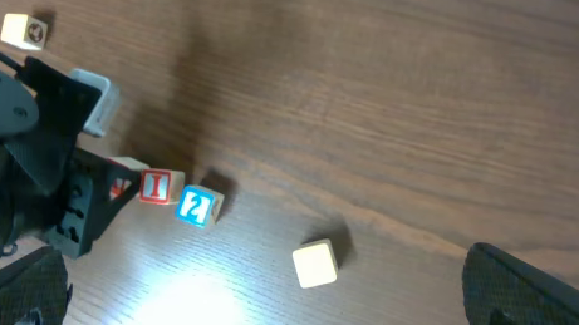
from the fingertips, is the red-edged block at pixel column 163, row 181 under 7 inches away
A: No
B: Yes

A

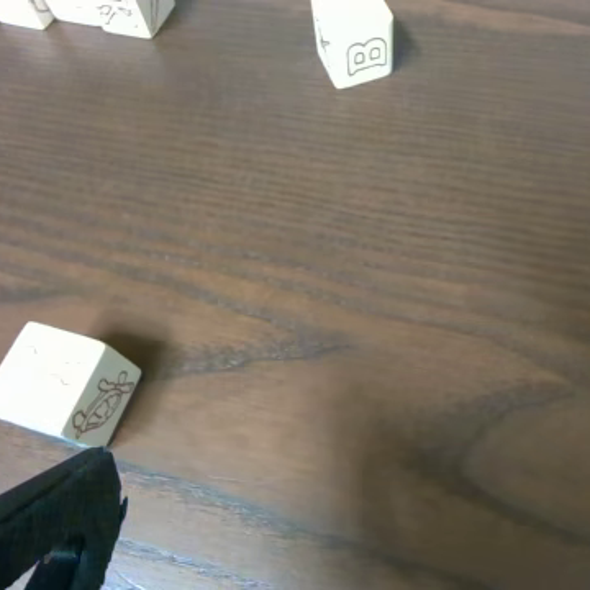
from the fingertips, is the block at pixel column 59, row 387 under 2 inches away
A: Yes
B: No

B

